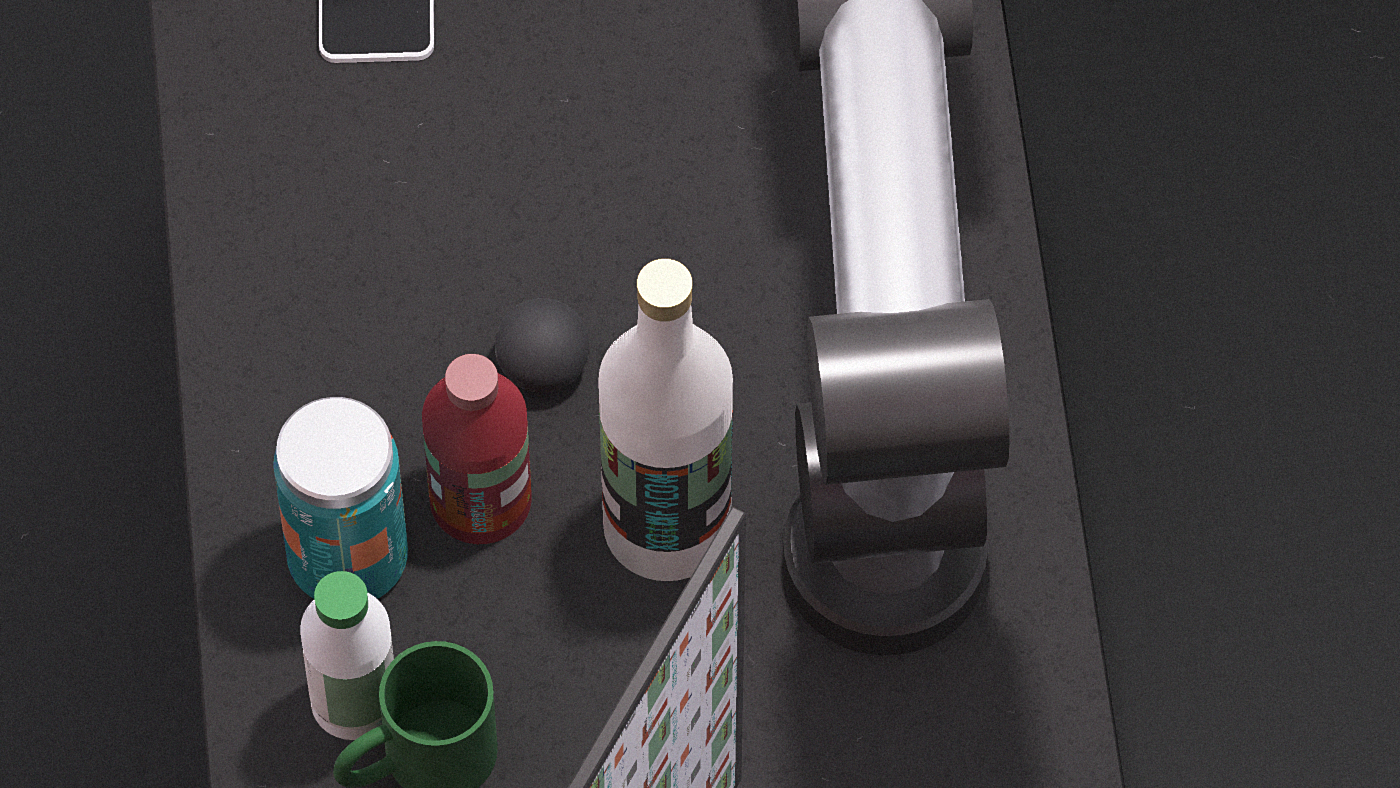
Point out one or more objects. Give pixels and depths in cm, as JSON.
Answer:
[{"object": "mug", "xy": [429, 722], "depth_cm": 336.7}]

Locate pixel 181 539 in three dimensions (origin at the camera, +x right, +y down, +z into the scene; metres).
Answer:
(-0.373, 0.105, 4.152)

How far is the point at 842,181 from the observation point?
320.6 cm

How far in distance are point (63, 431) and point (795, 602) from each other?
0.954 metres

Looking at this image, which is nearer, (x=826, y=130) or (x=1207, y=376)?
(x=826, y=130)

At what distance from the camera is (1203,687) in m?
4.099

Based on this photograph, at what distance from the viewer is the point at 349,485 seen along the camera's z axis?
3280 mm

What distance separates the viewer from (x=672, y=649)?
113.96 inches

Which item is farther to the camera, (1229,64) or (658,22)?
(1229,64)

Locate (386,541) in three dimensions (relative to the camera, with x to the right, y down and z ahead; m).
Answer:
(-0.182, 0.086, 3.348)

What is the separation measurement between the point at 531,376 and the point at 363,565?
0.165 metres

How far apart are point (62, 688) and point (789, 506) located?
846 mm

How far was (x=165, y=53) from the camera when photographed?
11.741ft

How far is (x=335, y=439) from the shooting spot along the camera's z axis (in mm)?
3294

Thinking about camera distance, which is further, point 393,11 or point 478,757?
point 393,11

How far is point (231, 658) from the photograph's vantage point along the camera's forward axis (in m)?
3.390

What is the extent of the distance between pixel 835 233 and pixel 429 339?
0.378m

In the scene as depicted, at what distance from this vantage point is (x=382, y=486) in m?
3.298
